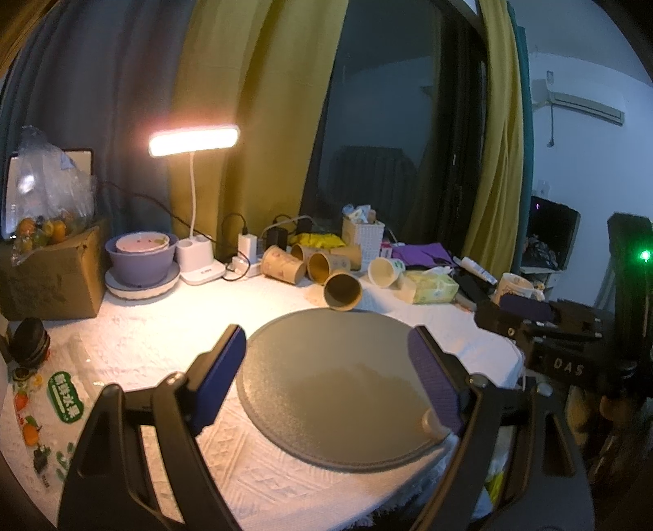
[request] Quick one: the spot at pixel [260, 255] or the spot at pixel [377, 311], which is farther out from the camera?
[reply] the spot at pixel [260, 255]
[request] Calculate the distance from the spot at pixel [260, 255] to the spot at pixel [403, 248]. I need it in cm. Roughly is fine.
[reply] 43 centimeters
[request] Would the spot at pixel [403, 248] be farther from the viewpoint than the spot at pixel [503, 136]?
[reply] no
